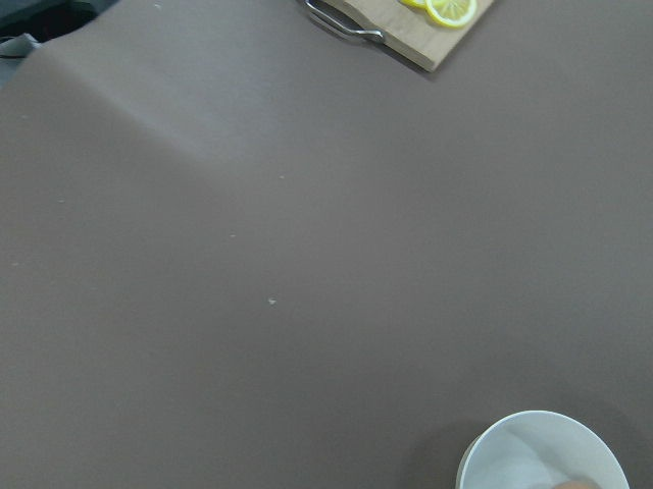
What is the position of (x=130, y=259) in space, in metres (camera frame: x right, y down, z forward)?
(-0.166, 0.010, 0.399)

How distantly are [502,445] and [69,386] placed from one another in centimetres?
33.6

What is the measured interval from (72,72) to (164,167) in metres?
0.139

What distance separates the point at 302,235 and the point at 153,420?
188 millimetres

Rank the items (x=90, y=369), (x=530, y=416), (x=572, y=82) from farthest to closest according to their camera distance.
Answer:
(x=572, y=82), (x=90, y=369), (x=530, y=416)

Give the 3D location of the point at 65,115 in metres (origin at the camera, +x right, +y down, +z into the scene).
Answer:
(-0.242, -0.122, 0.439)

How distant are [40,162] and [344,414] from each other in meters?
0.343

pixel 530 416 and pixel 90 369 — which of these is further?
pixel 90 369

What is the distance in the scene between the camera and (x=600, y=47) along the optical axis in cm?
49.9

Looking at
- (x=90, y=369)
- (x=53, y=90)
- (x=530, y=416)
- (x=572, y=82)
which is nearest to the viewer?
(x=530, y=416)

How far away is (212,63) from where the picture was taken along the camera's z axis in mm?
466

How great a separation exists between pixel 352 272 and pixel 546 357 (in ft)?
0.572

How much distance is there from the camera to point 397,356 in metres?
0.386

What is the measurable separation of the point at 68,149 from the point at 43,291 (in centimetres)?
13.2

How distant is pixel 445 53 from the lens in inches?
18.39

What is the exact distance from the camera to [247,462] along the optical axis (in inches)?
13.99

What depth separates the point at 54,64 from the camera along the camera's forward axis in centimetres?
45.6

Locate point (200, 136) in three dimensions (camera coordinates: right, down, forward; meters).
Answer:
(-0.117, -0.103, 0.440)

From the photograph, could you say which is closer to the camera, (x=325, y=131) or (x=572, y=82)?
(x=325, y=131)

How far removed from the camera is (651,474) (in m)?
0.366

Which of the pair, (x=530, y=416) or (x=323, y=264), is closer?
(x=530, y=416)

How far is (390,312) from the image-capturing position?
397mm

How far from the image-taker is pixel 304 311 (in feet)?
1.291
